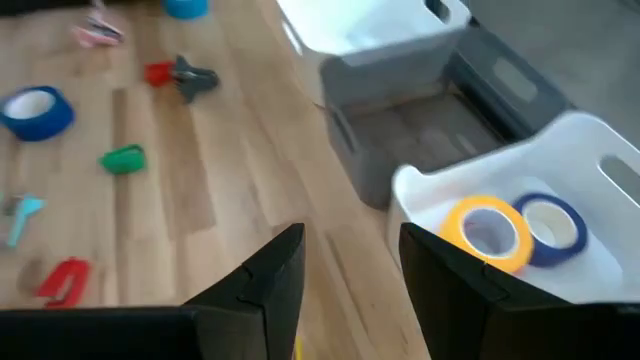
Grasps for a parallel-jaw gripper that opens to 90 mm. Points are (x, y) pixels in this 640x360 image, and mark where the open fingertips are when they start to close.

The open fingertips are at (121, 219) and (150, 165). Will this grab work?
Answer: No

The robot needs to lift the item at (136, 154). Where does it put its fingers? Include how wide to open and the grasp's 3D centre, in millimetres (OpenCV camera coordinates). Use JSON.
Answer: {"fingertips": [[112, 187], [139, 139]], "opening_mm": 62, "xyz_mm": [-203, -19, 326]}

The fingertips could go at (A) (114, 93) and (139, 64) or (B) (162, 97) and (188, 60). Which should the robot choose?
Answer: B

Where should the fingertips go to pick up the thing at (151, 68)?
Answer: [[162, 102], [205, 63]]

